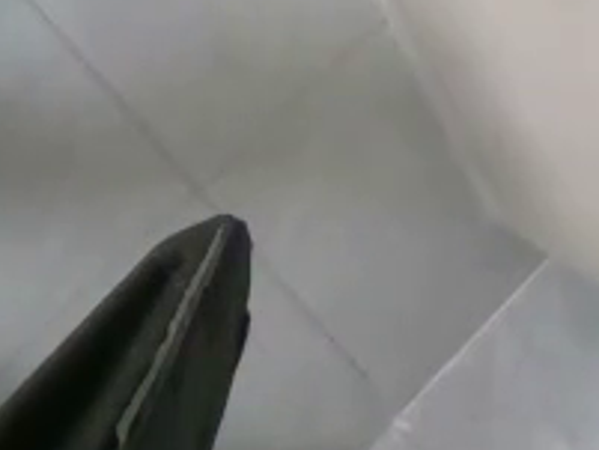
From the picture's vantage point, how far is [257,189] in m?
0.840

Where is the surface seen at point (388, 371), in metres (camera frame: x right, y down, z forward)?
(0.095, 0.154, 1.025)

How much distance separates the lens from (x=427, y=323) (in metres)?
1.026

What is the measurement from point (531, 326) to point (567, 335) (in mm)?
44

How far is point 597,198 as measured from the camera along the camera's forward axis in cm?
76.6

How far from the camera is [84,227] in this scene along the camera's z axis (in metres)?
0.774

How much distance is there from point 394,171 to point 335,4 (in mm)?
176

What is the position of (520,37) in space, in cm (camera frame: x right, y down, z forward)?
(15.0, -12.9, 65.3)

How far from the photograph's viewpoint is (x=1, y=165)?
0.722 metres

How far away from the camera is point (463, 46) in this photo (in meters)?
0.748

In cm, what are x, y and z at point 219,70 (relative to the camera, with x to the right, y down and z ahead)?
(-5.4, -11.5, 76.7)

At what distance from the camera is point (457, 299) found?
40.53 inches

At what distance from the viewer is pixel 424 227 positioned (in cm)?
96.1

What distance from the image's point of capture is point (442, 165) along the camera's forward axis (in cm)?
93.7

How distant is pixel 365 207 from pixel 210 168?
0.543 feet

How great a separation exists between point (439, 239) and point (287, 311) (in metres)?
0.173

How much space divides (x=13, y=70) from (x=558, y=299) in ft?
1.933

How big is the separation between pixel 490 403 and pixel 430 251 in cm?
17.6
